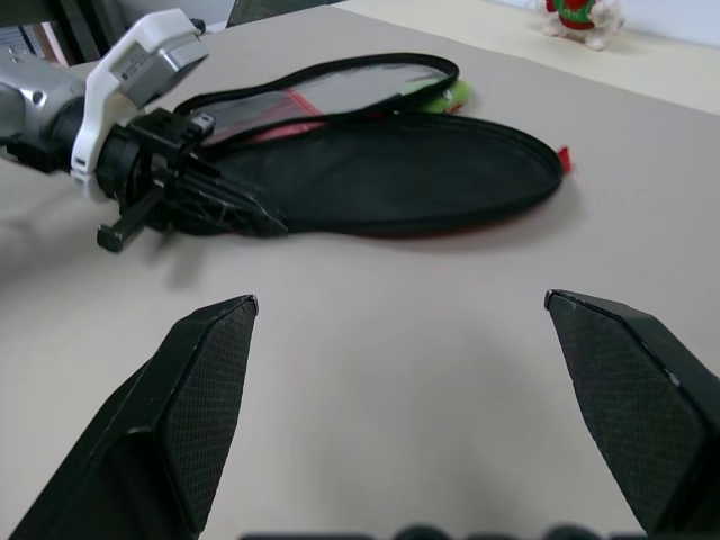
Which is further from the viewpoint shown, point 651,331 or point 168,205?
point 168,205

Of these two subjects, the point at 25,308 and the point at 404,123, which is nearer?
the point at 25,308

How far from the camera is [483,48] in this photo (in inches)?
20.79

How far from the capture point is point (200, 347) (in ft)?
0.24

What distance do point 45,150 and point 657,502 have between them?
315 millimetres

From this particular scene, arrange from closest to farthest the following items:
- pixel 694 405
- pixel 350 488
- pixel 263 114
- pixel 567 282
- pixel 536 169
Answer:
1. pixel 694 405
2. pixel 350 488
3. pixel 567 282
4. pixel 536 169
5. pixel 263 114

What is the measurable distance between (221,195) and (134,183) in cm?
5.1

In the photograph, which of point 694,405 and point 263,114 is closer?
point 694,405

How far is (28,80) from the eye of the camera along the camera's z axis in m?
0.25

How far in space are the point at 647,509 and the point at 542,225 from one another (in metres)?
0.23

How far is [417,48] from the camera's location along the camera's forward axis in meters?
0.54

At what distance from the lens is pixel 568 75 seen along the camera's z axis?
1.516 ft

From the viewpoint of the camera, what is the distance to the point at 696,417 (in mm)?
59

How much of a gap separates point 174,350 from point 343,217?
22.2 cm

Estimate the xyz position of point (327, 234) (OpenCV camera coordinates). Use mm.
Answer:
(-17, -23, 286)

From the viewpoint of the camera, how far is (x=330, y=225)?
28.7cm

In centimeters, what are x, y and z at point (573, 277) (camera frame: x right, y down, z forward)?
(12.1, 0.4, 24.4)

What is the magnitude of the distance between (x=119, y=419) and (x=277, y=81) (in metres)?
0.46

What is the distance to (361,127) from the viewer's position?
380 millimetres

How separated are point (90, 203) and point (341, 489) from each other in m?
0.28

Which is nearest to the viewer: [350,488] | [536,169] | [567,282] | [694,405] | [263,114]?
[694,405]

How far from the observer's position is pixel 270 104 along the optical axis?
1.418 ft

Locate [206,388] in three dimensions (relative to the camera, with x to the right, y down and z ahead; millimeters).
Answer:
(-24, 20, 73)
